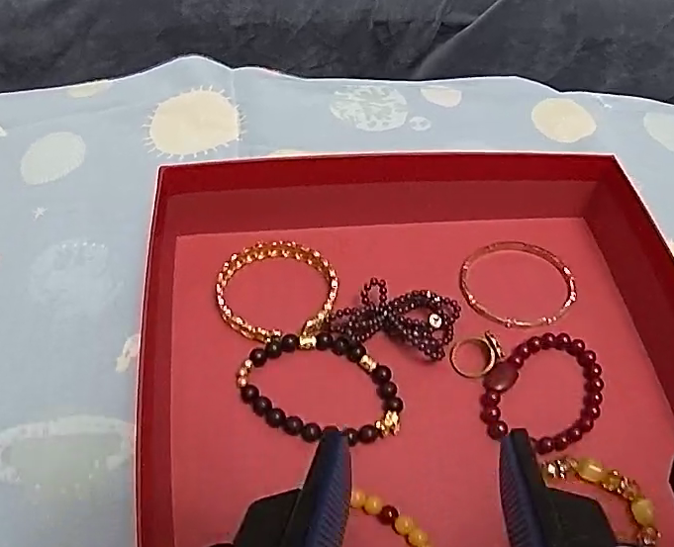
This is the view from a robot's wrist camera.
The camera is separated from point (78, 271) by 12 inches.
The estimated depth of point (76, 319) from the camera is 11 inches.
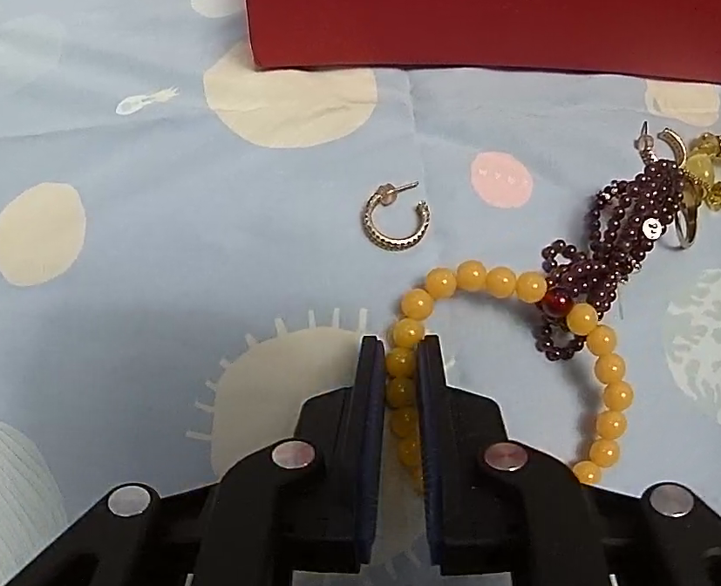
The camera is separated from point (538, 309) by 5 inches.
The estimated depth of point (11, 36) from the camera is 6 inches.
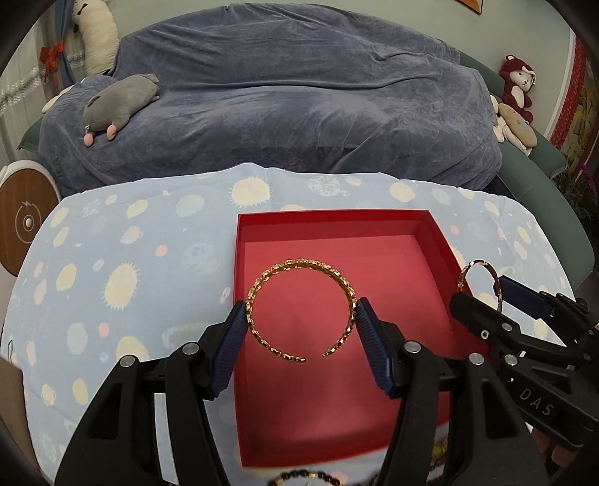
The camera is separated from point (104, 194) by 13 inches.
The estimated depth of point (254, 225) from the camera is 10 inches.
